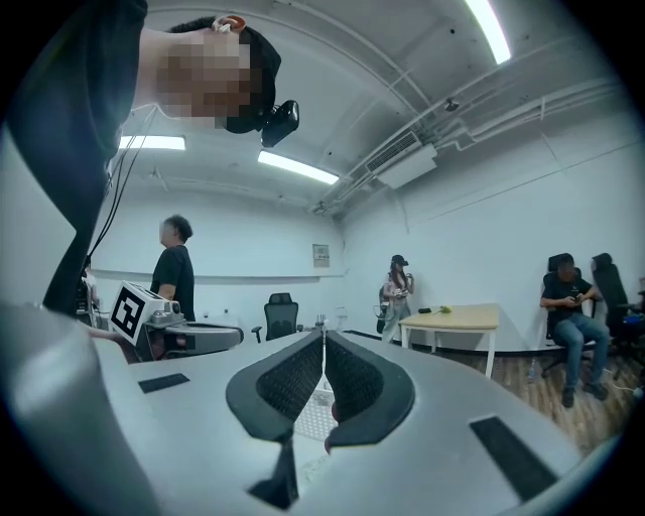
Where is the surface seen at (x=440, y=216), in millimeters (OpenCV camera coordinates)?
(1829, -642, 2006)

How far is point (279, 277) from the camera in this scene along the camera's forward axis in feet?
9.994

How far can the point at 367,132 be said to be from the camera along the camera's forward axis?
195.6 cm

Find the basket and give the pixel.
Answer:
(313, 413)

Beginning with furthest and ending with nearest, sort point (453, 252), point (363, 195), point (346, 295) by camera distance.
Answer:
point (346, 295) > point (363, 195) > point (453, 252)

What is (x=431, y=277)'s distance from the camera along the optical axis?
2.112 metres

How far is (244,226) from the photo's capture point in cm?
277.4

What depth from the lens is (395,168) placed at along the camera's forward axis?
2.012 metres

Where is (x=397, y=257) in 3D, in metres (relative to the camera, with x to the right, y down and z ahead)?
(1.111, 0.005, 2.172)

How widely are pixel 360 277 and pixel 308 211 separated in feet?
6.442

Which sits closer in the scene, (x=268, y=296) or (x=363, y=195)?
(x=268, y=296)

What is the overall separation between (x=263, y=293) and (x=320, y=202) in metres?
2.135

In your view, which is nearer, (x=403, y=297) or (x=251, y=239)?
(x=403, y=297)

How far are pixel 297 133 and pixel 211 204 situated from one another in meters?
2.054

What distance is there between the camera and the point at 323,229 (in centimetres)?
375.4

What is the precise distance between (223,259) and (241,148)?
1880mm

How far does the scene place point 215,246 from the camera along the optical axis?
243.7 cm

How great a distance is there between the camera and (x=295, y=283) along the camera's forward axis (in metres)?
3.200
